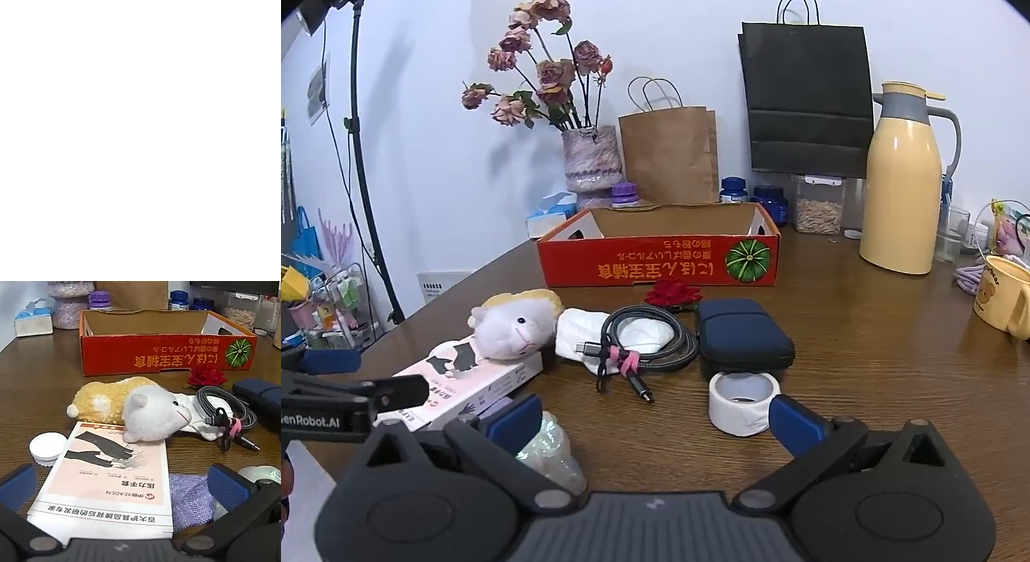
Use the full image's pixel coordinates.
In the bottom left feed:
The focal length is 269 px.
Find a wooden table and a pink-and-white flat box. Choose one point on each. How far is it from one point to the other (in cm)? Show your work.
Wooden table: pixel (10, 390), depth ≈ 41.6 cm
Pink-and-white flat box: pixel (110, 476), depth ≈ 20.6 cm
Gap across the image ≈ 19.2 cm
Depth gap = 41.6 − 20.6 = 21.0 cm
Distance = √(gap across the image² + depth gap²) = √(19.2² + 21.0²) = 28.5 cm
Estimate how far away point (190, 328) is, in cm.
66.8
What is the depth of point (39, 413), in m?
0.36
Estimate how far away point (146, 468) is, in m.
0.22
